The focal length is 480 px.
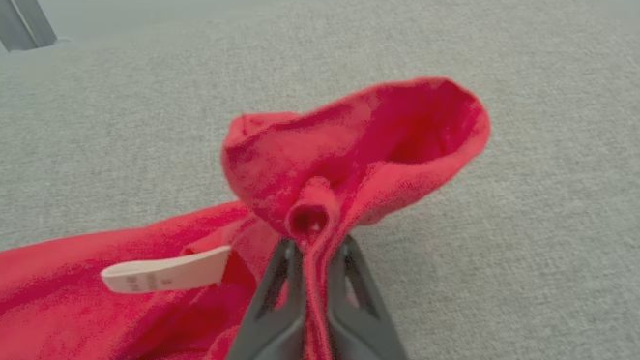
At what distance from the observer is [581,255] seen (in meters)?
0.182

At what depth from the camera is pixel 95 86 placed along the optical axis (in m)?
0.307

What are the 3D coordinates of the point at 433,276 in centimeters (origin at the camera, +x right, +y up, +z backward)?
(4.3, -3.7, -18.0)

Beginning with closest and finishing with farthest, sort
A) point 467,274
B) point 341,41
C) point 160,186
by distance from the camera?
point 467,274 → point 160,186 → point 341,41

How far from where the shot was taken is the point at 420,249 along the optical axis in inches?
7.47

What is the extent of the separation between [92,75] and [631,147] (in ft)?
1.041

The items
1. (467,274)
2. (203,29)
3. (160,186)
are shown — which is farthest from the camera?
(203,29)

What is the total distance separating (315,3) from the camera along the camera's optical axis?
37.8 cm

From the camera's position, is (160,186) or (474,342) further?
(160,186)

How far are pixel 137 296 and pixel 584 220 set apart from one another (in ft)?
0.575

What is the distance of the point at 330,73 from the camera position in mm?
288

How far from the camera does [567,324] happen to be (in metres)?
0.163

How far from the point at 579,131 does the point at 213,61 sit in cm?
21.6

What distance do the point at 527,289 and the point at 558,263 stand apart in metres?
0.018

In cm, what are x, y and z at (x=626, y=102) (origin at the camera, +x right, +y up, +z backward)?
(15.5, 3.9, -24.9)

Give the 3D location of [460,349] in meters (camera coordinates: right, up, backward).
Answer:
(0.047, -0.057, -0.160)

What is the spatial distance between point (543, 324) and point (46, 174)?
23.7cm

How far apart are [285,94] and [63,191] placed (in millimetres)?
128

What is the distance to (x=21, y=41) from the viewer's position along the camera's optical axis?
2.199 feet

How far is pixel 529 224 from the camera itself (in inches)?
7.68

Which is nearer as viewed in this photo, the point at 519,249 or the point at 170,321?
the point at 170,321

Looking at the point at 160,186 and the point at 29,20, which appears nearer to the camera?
the point at 160,186

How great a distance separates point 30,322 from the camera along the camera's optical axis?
0.543ft
